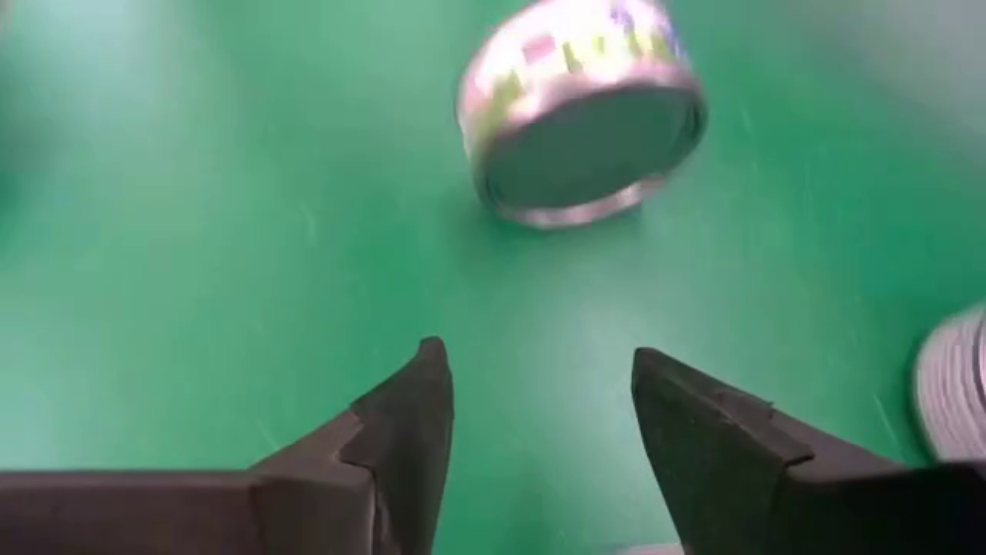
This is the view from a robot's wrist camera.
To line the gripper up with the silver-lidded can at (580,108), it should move 1 cm to the right and 5 cm up.
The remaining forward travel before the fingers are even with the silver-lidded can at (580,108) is 6 cm.
